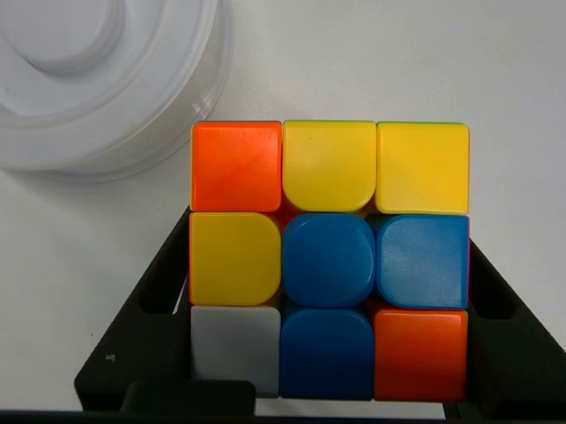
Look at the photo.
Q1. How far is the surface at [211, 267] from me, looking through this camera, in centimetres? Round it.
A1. 8cm

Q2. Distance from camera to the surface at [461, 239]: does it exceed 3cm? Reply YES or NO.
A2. YES

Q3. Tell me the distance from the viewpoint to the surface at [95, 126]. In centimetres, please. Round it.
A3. 12cm

